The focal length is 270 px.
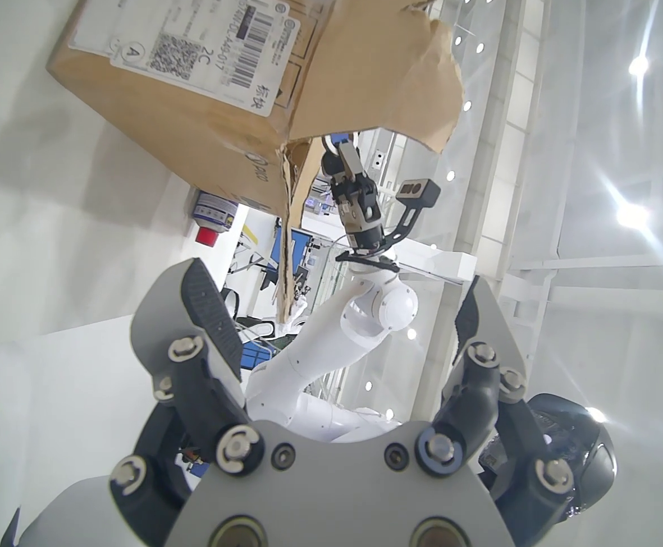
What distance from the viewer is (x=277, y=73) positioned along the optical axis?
17.0 centimetres

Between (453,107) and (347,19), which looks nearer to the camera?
(453,107)

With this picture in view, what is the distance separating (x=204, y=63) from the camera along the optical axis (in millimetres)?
163

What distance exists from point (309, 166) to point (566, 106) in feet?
20.53

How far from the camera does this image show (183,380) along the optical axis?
75 mm

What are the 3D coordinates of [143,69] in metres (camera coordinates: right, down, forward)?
(-0.117, -0.125, 0.158)

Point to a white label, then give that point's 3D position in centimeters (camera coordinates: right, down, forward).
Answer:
(183,40), at (-9.4, -14.6, 16.0)

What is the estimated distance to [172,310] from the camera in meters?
0.09

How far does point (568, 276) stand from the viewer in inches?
162.68

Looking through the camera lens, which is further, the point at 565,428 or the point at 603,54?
the point at 603,54

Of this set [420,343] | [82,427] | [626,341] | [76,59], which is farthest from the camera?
[420,343]

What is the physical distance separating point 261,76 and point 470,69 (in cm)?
734.7

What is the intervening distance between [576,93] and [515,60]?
58.02 inches

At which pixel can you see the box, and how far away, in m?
(213, 119), 0.169 m

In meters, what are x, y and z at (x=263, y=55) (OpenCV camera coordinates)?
(-0.045, -0.142, 0.168)

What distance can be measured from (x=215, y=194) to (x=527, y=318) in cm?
583.3

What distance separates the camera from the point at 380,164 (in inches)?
251.57

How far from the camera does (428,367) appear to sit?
584.9cm

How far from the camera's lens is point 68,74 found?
0.15 m
